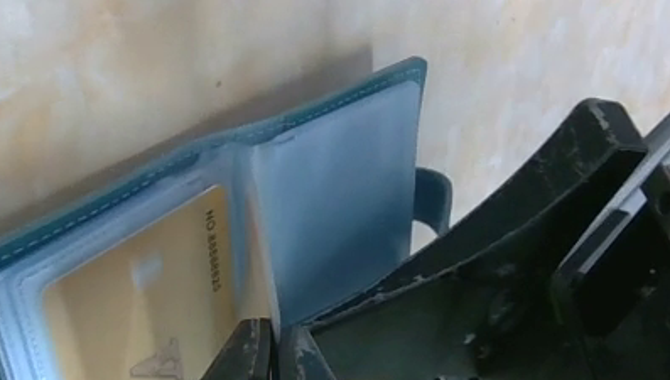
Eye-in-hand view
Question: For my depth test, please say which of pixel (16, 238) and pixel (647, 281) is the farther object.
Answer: That's pixel (647, 281).

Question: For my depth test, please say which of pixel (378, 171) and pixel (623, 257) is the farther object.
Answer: That's pixel (378, 171).

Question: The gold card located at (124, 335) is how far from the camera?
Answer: Somewhere near 178 mm.

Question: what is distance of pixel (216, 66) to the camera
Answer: 181 mm, roughly.

